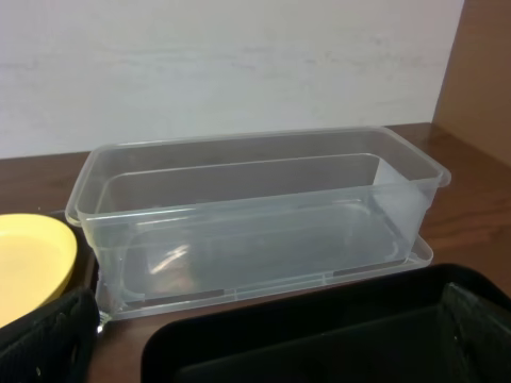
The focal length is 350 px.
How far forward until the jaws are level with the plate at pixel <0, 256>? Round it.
Around 21 centimeters to go.
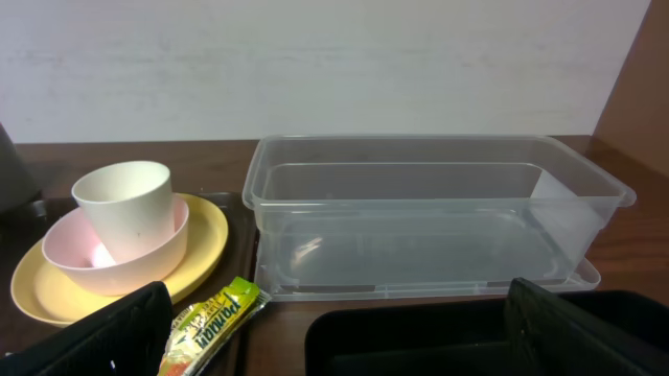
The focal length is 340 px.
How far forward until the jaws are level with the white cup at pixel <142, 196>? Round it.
Around 18 centimeters to go.
